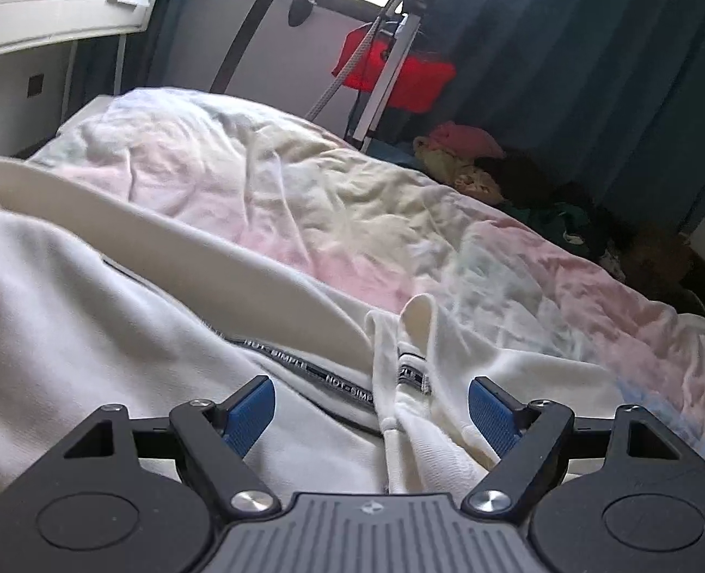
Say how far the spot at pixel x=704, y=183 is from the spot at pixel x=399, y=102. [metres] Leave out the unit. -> 1.79
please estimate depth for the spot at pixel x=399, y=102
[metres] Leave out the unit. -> 1.17
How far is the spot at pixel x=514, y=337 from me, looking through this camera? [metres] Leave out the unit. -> 0.44
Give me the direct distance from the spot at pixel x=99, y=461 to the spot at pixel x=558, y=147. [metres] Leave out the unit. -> 1.87
